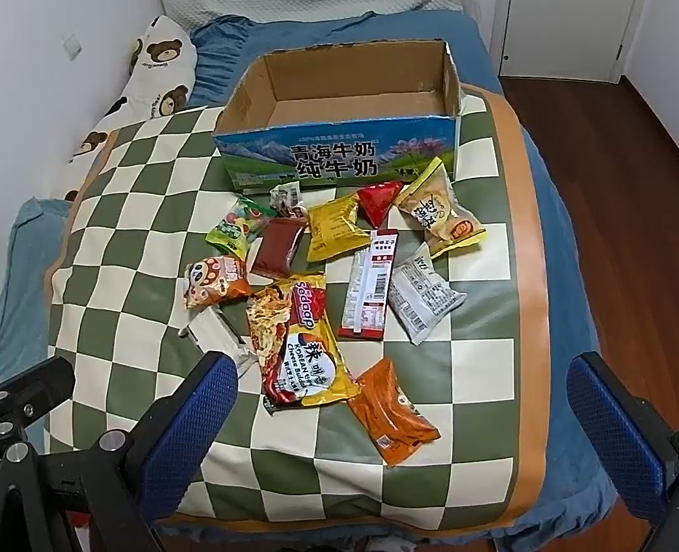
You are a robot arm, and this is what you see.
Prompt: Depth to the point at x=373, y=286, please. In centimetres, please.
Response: 46.8

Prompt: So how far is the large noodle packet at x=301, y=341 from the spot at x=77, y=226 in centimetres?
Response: 50.3

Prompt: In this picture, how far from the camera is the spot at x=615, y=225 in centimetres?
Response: 130.0

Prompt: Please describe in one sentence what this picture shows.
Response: The picture shows an assortment of packaged foods and an open cardboard box on a green and white checkered cover laid over a bed, with a pair of gripper jaws visible at the lower edges.

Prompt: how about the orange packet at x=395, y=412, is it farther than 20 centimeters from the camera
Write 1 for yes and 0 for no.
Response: 1

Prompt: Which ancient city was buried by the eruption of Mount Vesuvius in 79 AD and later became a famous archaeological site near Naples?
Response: Pompeii

